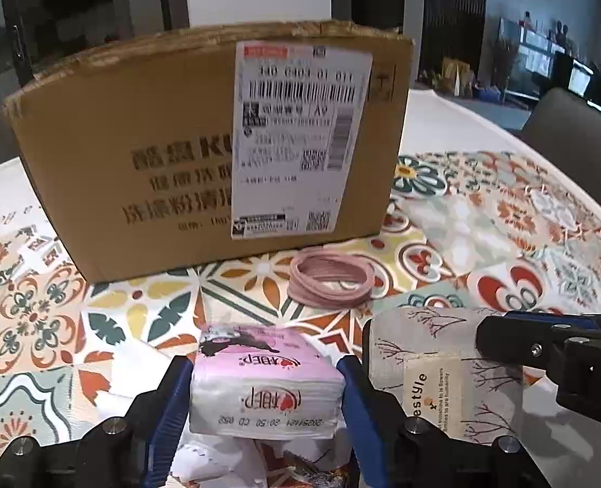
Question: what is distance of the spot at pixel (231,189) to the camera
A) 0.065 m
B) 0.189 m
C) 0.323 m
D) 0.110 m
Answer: B

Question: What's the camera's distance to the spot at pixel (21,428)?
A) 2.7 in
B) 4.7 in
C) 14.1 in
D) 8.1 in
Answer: B

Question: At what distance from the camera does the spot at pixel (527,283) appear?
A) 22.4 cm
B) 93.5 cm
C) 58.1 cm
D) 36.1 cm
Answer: A

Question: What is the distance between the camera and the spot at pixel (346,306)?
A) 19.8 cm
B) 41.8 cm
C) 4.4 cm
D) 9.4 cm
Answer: A

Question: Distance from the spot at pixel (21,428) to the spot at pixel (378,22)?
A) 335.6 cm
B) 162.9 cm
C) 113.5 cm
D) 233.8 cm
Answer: A

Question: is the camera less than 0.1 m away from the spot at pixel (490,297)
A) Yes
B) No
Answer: B

